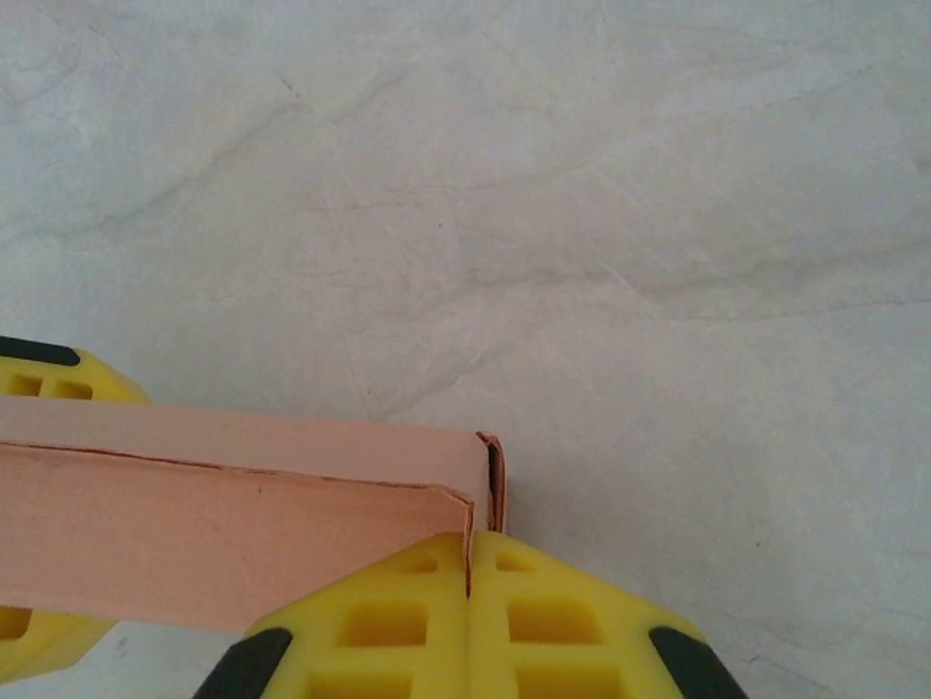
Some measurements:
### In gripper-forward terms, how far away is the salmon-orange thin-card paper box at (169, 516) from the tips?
around 8 mm

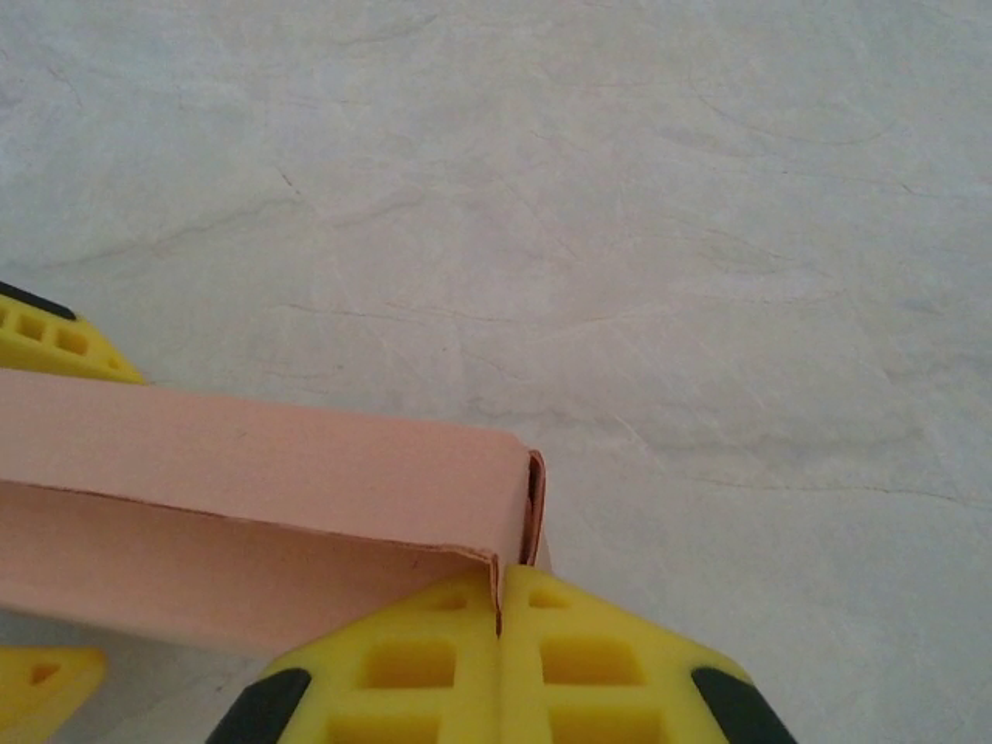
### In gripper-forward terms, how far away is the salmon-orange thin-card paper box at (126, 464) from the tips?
around 12 mm

